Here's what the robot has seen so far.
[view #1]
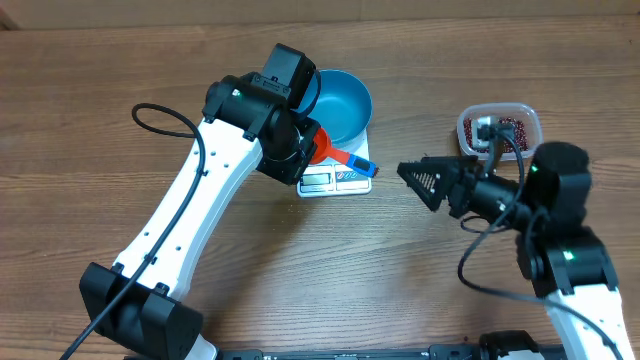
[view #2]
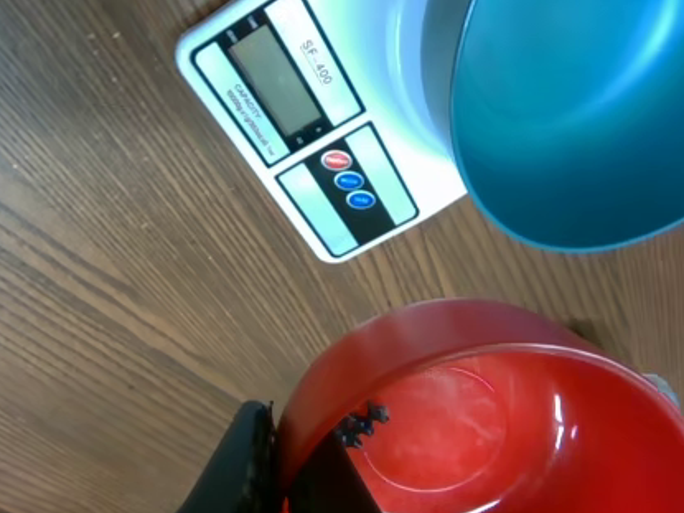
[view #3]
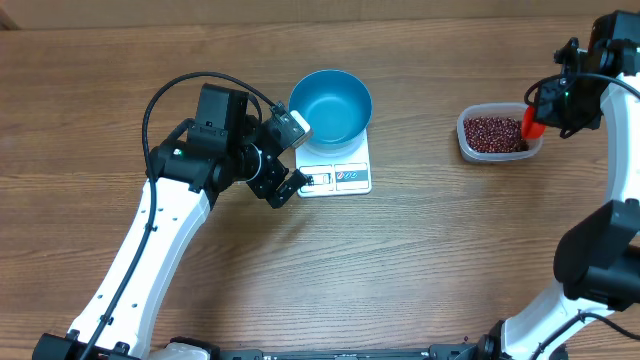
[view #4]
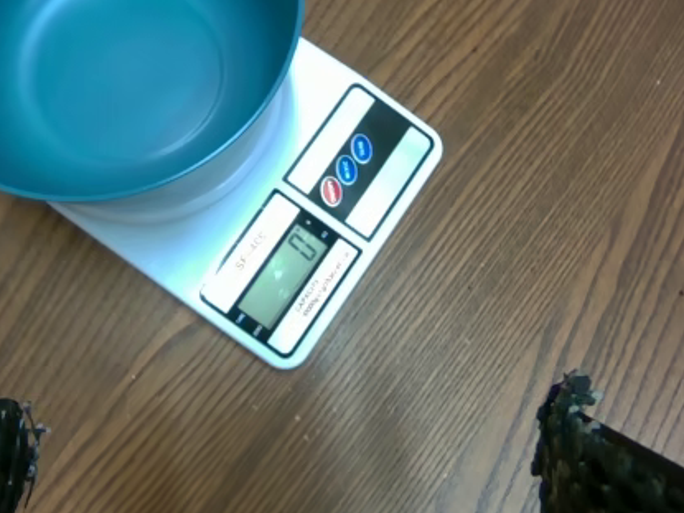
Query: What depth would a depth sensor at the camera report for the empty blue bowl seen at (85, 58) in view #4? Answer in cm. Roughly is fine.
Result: About 25 centimeters
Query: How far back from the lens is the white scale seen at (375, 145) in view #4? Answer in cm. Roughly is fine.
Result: About 29 centimeters
